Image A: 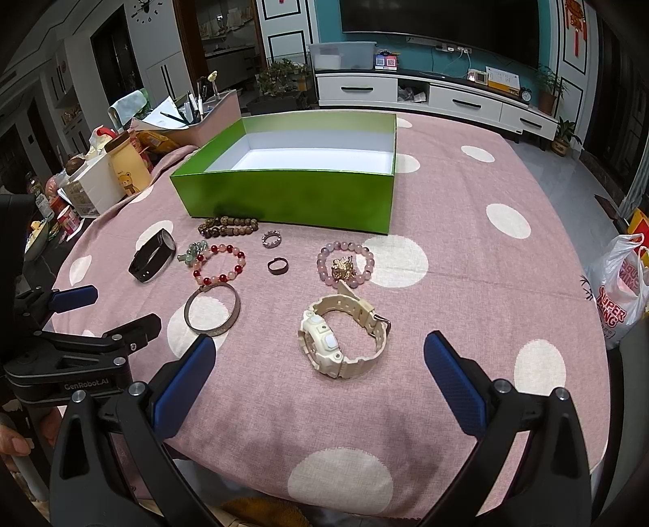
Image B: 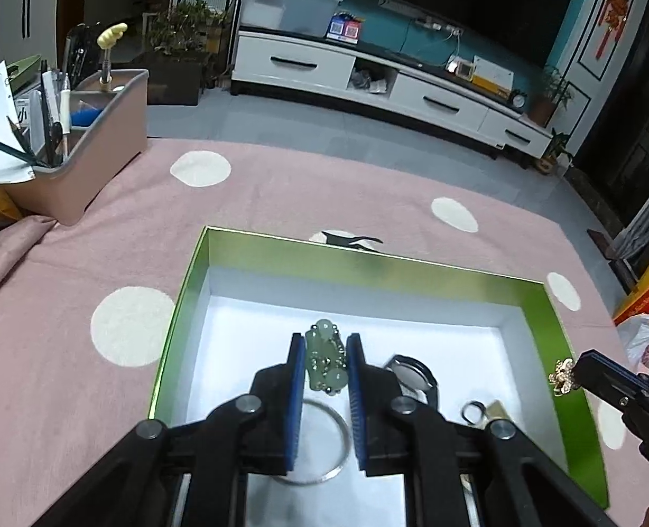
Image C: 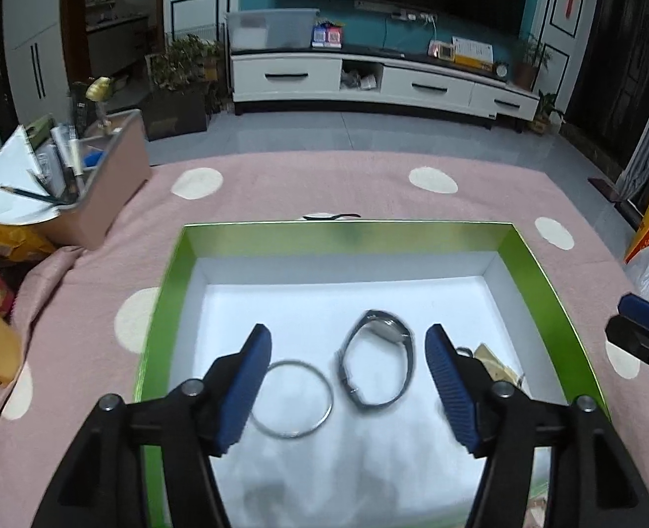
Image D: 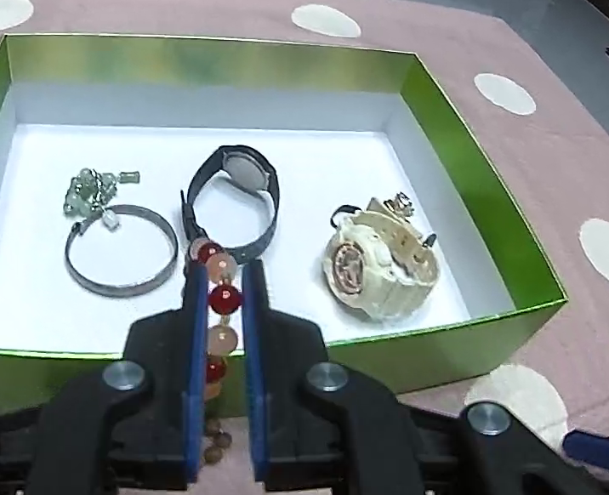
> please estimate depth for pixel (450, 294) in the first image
20.9 centimeters
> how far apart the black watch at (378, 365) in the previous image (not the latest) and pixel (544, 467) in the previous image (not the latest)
16.5 centimeters
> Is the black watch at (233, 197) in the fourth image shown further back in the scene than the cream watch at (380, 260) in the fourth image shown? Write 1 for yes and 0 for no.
1
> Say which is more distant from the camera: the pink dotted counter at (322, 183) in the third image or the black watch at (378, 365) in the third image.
the pink dotted counter
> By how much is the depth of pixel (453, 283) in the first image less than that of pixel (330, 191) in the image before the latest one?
15.2 centimeters
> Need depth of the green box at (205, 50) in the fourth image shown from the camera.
29.8 centimeters
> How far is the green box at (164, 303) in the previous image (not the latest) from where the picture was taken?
17.3 centimeters
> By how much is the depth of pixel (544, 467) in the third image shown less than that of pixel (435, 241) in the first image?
10.5 centimeters
